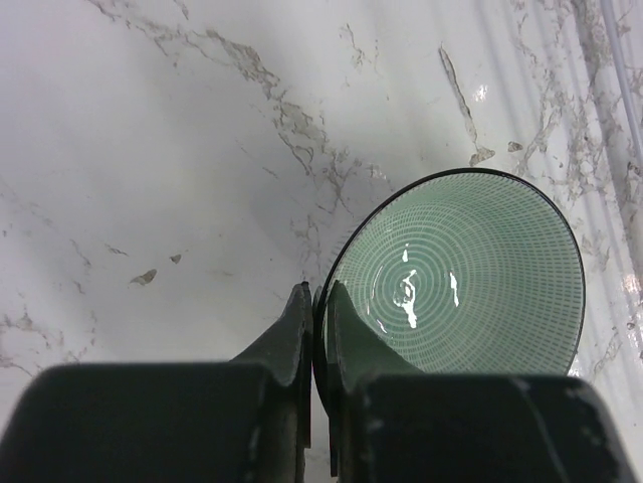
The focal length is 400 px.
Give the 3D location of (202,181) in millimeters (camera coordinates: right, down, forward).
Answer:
(-54, -27, 170)

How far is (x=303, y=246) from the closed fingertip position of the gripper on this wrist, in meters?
0.042

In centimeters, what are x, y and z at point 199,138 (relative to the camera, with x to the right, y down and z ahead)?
(-5.5, -4.5, 16.7)

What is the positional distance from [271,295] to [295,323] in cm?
8.7

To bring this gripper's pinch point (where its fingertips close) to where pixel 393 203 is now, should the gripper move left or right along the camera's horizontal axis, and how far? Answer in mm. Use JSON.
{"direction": "right", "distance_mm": 24}

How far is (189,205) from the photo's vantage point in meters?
0.170

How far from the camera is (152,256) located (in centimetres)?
16.9

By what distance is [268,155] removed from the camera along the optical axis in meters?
0.176

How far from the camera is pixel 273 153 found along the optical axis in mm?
176

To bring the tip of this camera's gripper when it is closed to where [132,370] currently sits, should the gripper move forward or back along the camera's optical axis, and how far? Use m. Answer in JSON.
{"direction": "back", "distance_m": 0.115}

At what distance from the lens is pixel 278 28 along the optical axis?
0.169m

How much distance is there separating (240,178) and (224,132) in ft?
0.068

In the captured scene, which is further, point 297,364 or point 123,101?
point 123,101

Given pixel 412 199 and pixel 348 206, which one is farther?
pixel 348 206

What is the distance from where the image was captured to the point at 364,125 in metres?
0.185

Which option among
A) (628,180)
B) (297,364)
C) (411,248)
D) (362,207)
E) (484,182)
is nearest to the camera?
(297,364)

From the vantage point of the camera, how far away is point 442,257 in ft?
0.569

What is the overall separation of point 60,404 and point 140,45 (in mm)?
163

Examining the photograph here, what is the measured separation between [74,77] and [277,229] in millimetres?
100

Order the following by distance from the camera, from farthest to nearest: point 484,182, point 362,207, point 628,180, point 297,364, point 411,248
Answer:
point 628,180 > point 362,207 > point 411,248 > point 484,182 > point 297,364

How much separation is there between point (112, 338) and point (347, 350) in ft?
0.433

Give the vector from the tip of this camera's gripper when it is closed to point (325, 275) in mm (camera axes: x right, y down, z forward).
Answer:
(1, -3, 42)

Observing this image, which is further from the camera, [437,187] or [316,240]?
[316,240]

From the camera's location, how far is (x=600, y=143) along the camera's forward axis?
223 mm

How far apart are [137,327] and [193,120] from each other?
93 mm

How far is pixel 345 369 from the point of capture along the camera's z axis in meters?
0.071

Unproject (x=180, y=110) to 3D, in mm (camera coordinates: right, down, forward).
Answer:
(-61, -55, 164)
